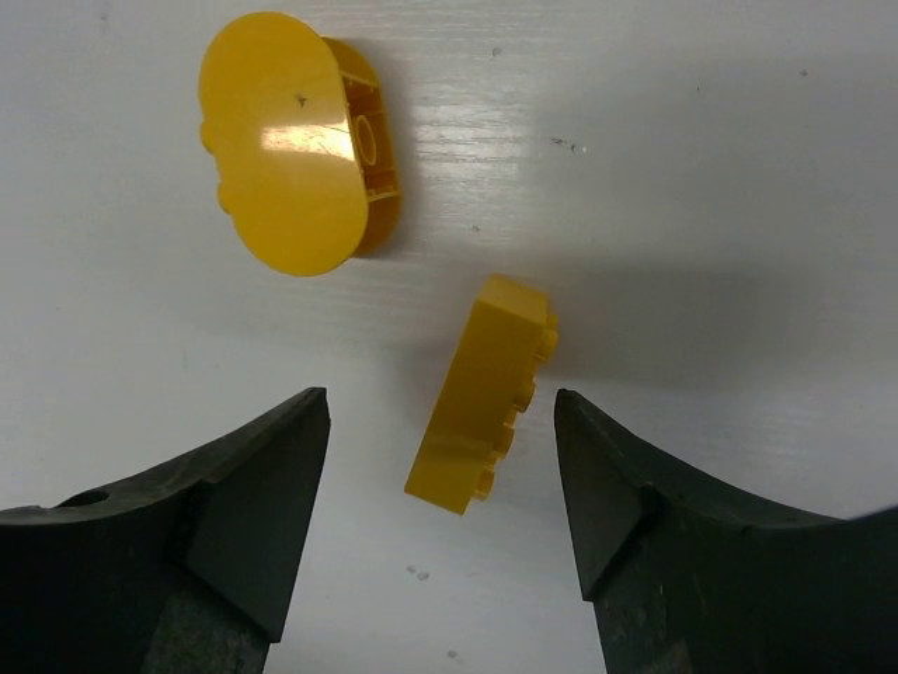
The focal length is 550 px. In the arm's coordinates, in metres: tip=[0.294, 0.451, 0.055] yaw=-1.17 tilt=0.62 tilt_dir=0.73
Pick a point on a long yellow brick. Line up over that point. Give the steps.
Long yellow brick: at (481, 398)
Where the gripper would land: (440, 402)
Gap right in the image ~ 0.012 m
Gap up in the image ~ 0.002 m
Image right, in the arm's axes = (cos(yaw), sin(yaw)) = (cos(-1.17), sin(-1.17)) = (0.390, -0.921)
Image up, in the arm's axes = (-sin(yaw), cos(yaw)) = (0.921, 0.390)
Move = gap right * image right + gap up * image up = 0.012 * (0.390, -0.921) + 0.002 * (0.921, 0.390) = (0.007, -0.010) m
Goal = tip + move = (0.294, 0.451) + (0.007, -0.010) = (0.301, 0.441) m
Length of the move = sqrt(0.007**2 + (-0.010)**2) = 0.012 m
Lined up before the move (within 0.02 m)? 0.012 < 0.02, so yes
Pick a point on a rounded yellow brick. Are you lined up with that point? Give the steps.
Rounded yellow brick: at (293, 143)
Where the gripper would land: (440, 402)
Gap right in the image ~ -0.036 m
Gap up in the image ~ 0.066 m
Image right, in the arm's axes = (cos(yaw), sin(yaw)) = (cos(-1.17), sin(-1.17)) = (0.390, -0.921)
Image up, in the arm's axes = (-sin(yaw), cos(yaw)) = (0.921, 0.390)
Move = gap right * image right + gap up * image up = -0.036 * (0.390, -0.921) + 0.066 * (0.921, 0.390) = (0.047, 0.059) m
Goal = tip + move = (0.294, 0.451) + (0.047, 0.059) = (0.341, 0.510) m
Length of the move = sqrt(0.047**2 + 0.059**2) = 0.075 m
Lined up (within 0.02 m)? 0.075 >= 0.02, so no
